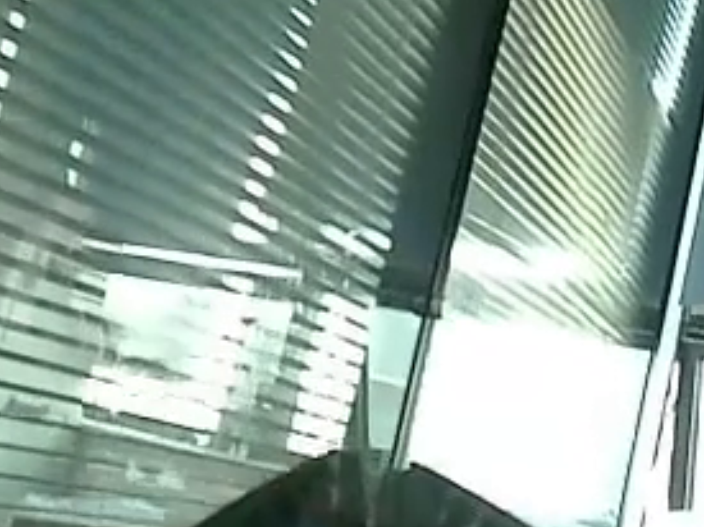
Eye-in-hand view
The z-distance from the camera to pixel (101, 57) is 0.9 m.
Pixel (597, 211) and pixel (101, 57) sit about 1.0 m from each other.
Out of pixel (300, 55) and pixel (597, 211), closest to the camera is pixel (300, 55).
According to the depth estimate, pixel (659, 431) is 2.1 m from the camera.
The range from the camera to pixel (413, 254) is 1.3 m.
